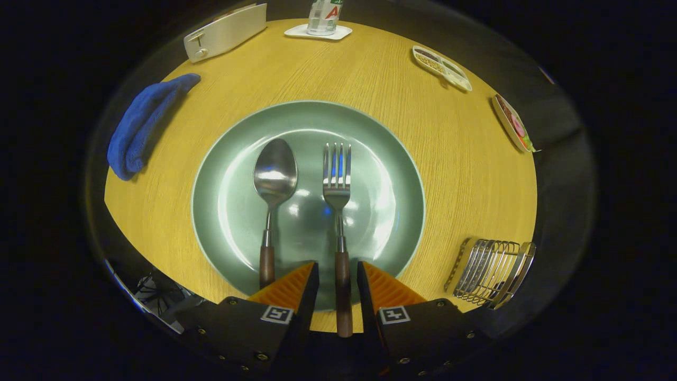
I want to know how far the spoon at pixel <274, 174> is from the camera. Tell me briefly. 13.2cm, roughly.
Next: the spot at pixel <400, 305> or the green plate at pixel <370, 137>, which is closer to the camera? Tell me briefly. The spot at pixel <400, 305> is nearer.
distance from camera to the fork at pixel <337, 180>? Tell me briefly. I'd estimate 15.2cm.
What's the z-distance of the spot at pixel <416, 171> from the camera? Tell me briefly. 14.4cm, roughly.
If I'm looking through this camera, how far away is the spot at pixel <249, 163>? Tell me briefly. 13.9cm from the camera.
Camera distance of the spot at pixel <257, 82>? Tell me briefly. Maybe 16.5cm.
